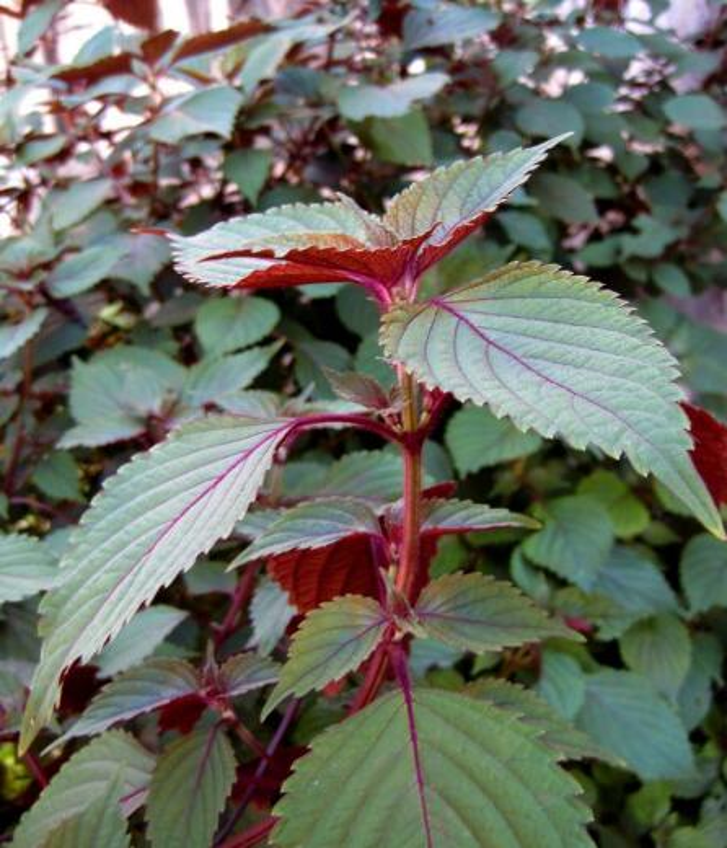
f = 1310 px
Tell me how wide the leafy plant @ 227,467 is.
21.2 cm
Please identify which of the green leaf @ 147,537 and the red leaf @ 326,573 is nearest the camera.
the green leaf
What's the range from the camera to the leaf pair @ 357,232?
40.0 cm
